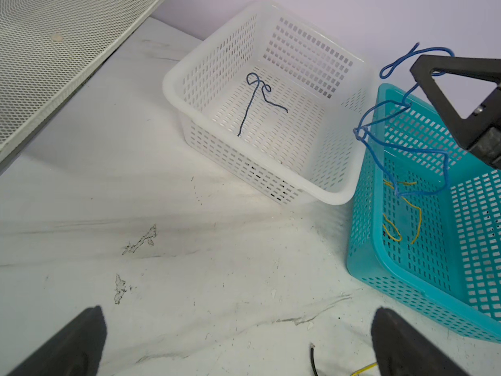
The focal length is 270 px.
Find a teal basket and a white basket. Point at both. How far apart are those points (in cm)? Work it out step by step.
Teal basket: at (472, 275), depth ≈ 41.9 cm
White basket: at (295, 154), depth ≈ 46.3 cm
Offset in the image plane ≈ 31.9 cm
Depth offset = 46.3 - 41.9 = 4.4 cm
Distance = √(offset in the image plane² + depth offset²) = √(31.9² + 4.4²) = 32.2 cm
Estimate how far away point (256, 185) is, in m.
0.393
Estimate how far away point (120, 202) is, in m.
0.338
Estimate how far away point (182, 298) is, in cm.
30.3
